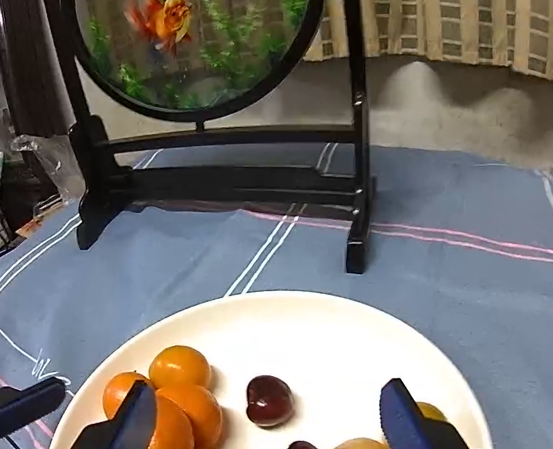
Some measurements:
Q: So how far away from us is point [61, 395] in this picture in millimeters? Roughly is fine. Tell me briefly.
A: Looks like 138 millimeters.
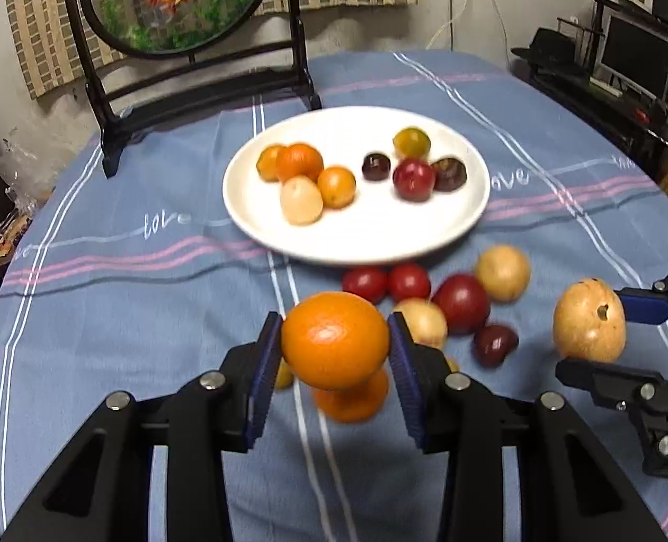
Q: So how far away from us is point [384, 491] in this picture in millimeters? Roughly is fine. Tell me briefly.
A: Looks like 153 millimeters.
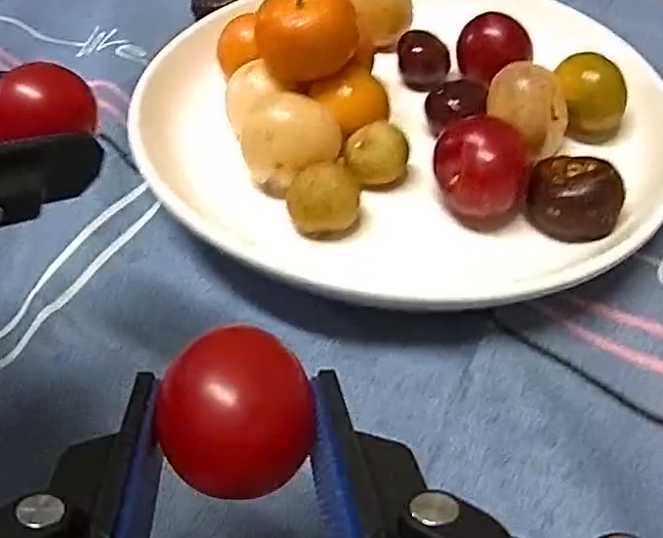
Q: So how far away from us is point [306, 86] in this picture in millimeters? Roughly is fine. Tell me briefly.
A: Looks like 267 millimeters.
